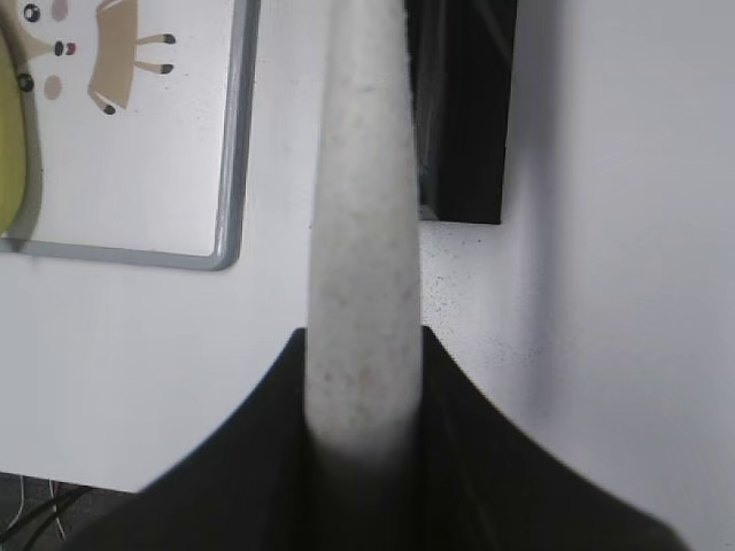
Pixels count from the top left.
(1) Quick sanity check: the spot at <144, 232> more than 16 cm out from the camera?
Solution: yep
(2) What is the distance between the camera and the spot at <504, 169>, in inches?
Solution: 10.8 in
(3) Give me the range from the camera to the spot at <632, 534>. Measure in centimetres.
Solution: 5.5 cm
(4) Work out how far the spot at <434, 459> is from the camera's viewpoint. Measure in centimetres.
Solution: 7.8 cm
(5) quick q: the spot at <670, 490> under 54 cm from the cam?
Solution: yep
